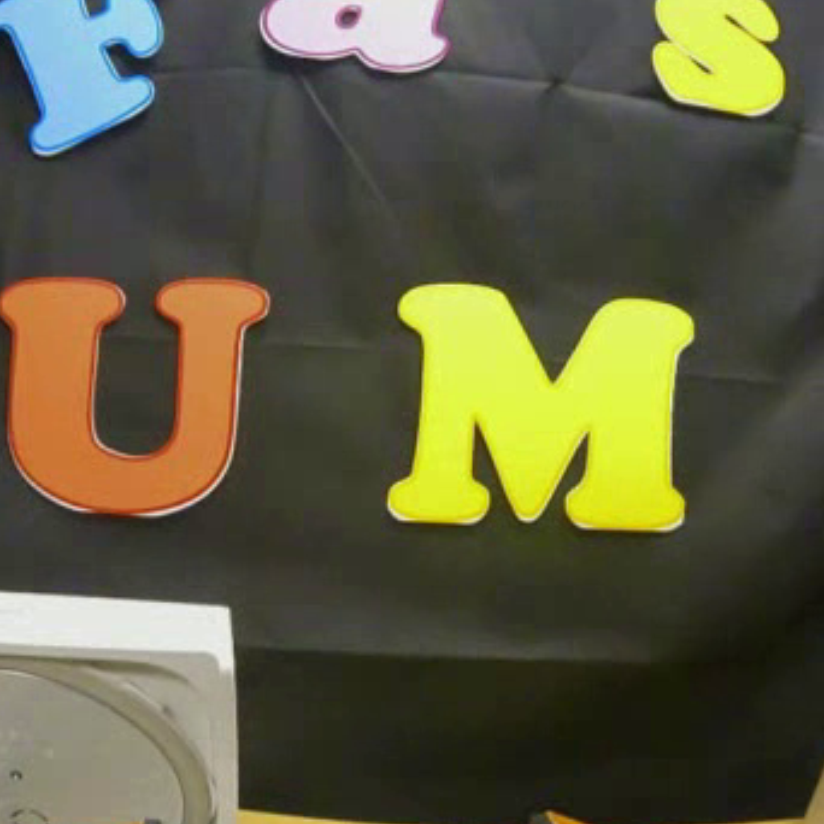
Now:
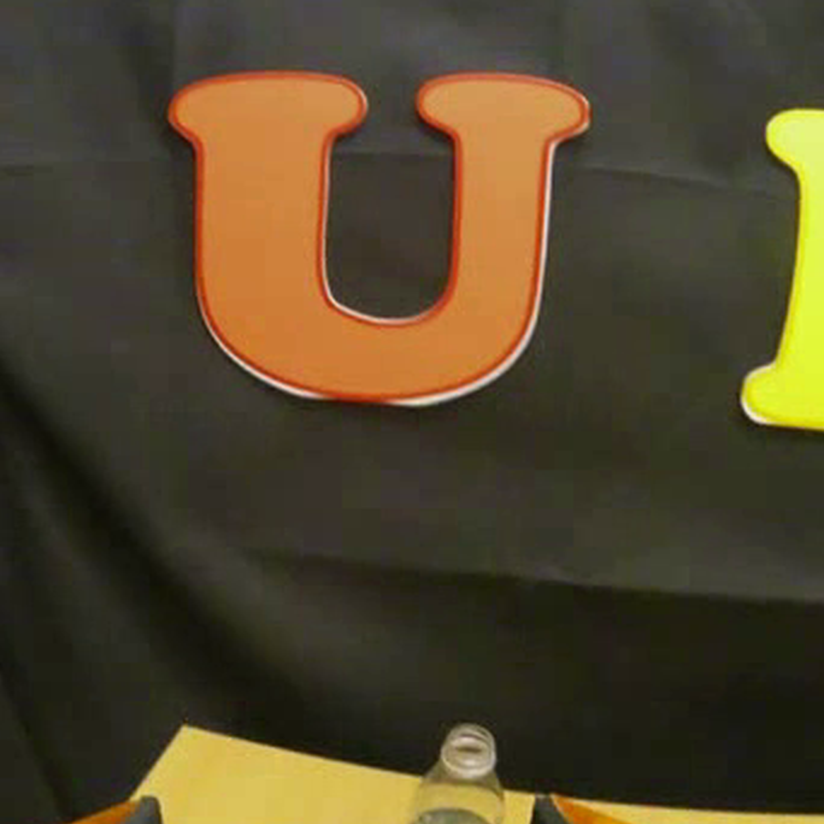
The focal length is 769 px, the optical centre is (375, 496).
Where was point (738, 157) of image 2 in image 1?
[377, 326]
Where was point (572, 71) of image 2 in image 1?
[258, 272]
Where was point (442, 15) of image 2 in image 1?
[176, 233]
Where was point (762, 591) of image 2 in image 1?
[425, 648]
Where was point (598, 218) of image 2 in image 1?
[276, 378]
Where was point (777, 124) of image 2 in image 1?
[406, 298]
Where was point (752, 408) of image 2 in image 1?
[397, 510]
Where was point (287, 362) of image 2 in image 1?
[66, 486]
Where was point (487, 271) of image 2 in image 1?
[198, 420]
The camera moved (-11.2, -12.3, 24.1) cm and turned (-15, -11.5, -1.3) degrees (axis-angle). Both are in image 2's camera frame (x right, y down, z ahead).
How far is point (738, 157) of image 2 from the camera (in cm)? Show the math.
Match in image 1: (377, 326)
Lens distortion: too large to triangulate
Depth ≈ 49.7 cm
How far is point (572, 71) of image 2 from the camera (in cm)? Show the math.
Match in image 1: (258, 272)
Lens distortion: too large to triangulate
Depth ≈ 49.2 cm
